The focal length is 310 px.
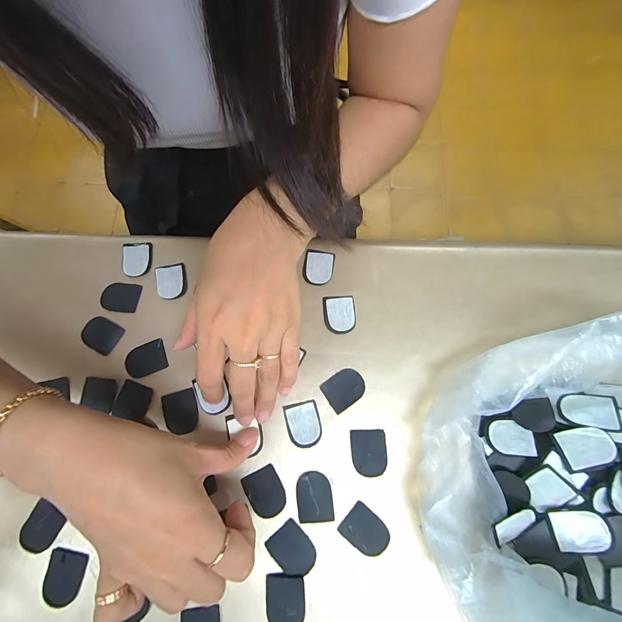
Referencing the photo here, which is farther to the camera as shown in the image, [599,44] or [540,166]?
[599,44]

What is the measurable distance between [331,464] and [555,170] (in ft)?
4.397

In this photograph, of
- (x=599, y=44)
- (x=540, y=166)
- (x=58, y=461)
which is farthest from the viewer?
(x=599, y=44)

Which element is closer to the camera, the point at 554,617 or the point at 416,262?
the point at 554,617

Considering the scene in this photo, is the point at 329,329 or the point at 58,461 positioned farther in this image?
the point at 329,329

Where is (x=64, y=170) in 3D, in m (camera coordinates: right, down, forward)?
(-0.942, -0.535, 1.187)

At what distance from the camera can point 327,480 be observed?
0.242 metres

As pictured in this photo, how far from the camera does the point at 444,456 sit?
0.723 feet

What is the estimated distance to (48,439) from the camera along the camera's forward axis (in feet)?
0.535

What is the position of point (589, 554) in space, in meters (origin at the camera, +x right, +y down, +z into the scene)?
(0.180, 0.157, 0.200)

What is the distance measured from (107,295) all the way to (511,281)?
36.7 cm

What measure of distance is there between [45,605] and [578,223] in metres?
1.369

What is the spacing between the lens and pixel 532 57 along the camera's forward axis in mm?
1268

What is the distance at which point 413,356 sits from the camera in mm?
266

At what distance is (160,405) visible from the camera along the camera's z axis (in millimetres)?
258

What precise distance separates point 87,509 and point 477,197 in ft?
4.199

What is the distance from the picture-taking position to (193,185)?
1.223ft

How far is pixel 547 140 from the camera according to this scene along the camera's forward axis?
113.2 centimetres

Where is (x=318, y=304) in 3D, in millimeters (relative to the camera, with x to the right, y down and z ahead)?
(7, -6, 280)

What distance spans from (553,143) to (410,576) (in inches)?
57.14

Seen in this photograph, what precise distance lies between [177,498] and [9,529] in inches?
6.81

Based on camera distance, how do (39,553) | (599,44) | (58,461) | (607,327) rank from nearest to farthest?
(58,461) → (607,327) → (39,553) → (599,44)

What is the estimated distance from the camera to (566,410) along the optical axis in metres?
0.228
